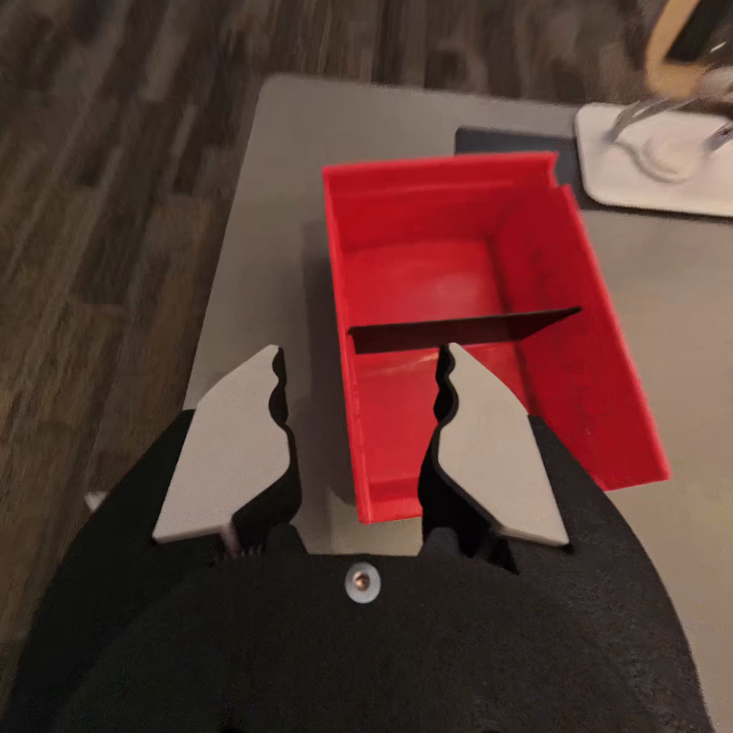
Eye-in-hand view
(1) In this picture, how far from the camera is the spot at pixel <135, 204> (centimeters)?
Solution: approximately 121.7 cm
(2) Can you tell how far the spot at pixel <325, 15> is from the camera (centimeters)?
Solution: approximately 155.8 cm
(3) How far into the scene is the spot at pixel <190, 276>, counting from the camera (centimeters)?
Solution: approximately 113.9 cm
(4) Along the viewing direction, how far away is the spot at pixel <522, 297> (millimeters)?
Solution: approximately 329 mm
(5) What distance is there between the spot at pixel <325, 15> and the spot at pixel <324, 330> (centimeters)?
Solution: approximately 213.1 cm
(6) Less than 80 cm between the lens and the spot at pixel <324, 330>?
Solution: yep
